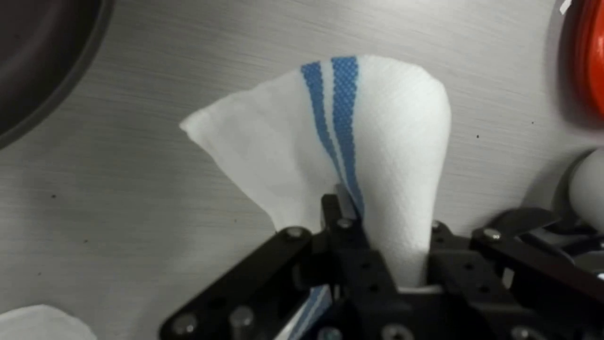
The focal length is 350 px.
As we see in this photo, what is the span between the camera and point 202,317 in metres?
0.08

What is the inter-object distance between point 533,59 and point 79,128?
17.68 inches

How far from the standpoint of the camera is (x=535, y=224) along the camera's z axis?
1.421ft

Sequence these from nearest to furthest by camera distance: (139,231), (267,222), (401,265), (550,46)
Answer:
1. (401,265)
2. (139,231)
3. (267,222)
4. (550,46)

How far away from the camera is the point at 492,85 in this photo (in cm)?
37.6

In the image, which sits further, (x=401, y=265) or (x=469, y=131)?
(x=469, y=131)

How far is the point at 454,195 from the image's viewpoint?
1.364ft

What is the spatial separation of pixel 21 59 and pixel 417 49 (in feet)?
1.05

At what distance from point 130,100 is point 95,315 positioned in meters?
0.21

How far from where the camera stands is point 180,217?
317 mm

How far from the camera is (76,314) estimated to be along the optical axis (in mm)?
318

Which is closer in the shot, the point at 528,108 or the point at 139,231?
the point at 139,231

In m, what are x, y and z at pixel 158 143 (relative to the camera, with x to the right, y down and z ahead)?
(-0.120, -0.024, 0.287)

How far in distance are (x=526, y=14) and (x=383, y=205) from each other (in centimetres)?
35.5

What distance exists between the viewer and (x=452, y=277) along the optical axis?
0.10 meters

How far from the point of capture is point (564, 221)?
0.48 metres

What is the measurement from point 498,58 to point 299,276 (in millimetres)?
359

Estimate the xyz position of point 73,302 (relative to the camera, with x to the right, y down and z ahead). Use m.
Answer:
(-0.207, 0.119, 0.314)

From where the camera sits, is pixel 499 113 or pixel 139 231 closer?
pixel 139 231

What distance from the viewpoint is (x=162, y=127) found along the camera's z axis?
0.28 metres

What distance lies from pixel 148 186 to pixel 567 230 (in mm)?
525

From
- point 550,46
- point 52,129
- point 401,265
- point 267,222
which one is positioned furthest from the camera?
point 550,46

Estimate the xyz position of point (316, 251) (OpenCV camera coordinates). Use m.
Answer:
(0.005, 0.028, 0.119)
